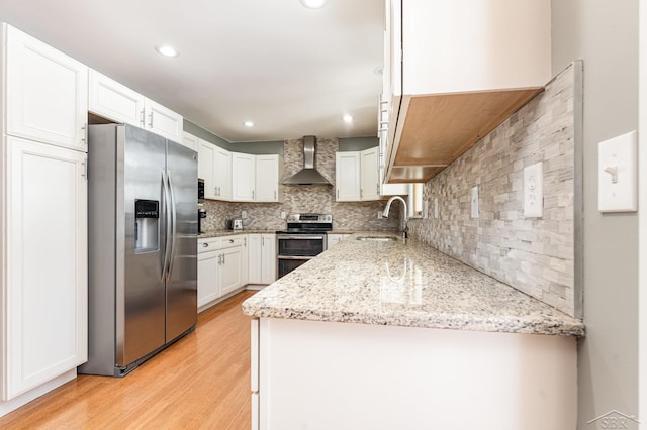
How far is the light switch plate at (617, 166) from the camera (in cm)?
45.9
